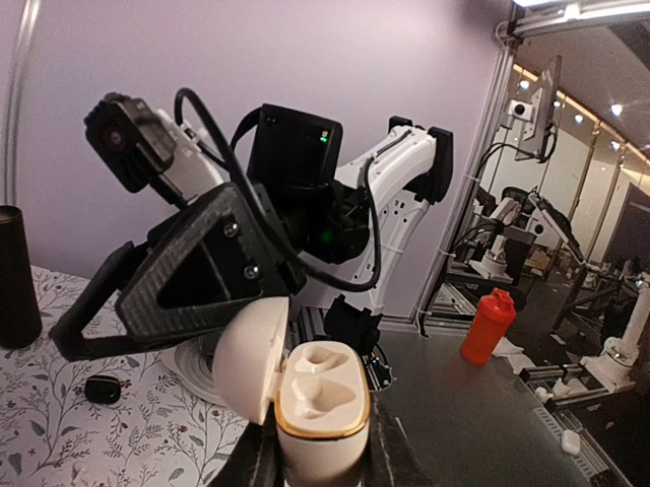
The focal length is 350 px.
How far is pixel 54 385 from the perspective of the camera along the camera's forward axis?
36.2 cm

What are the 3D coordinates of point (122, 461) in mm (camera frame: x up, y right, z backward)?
(-266, -238, -307)

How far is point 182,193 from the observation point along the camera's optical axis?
0.601 ft

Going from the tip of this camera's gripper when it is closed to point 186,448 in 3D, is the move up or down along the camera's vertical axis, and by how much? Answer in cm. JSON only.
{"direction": "down", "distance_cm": 21.4}

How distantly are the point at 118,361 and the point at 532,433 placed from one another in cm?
74.1

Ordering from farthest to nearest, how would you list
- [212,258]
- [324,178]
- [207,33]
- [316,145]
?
[207,33] > [324,178] > [316,145] > [212,258]

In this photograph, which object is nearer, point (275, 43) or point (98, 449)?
point (98, 449)

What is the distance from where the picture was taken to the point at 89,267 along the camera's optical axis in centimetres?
66.9

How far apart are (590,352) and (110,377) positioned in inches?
142.59

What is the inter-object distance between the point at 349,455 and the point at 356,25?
689mm

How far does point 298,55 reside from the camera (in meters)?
0.59

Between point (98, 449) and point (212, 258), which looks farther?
point (98, 449)

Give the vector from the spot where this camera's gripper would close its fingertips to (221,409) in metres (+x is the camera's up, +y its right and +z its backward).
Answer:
(-0.193, -0.144, -0.348)

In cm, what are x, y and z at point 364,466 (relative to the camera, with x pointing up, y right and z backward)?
(-5.5, 1.0, -7.1)

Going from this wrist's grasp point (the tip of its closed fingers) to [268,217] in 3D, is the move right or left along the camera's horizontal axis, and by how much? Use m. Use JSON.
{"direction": "left", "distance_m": 0.027}

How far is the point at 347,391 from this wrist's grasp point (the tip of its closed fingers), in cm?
2.9

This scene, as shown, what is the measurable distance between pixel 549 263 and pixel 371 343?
172.33 inches

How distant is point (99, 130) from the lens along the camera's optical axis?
0.15 meters

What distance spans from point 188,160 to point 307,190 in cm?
9.1

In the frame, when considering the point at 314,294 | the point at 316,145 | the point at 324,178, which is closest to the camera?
the point at 316,145

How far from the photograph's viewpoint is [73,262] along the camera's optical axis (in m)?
0.66

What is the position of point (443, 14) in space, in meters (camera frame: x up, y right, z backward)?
(0.464, 0.251, -0.585)

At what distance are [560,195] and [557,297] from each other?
131.1 centimetres

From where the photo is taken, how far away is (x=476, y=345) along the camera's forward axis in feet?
2.29

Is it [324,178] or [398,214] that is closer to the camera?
[324,178]

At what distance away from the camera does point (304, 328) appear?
70.0 centimetres

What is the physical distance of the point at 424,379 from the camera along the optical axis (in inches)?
24.39
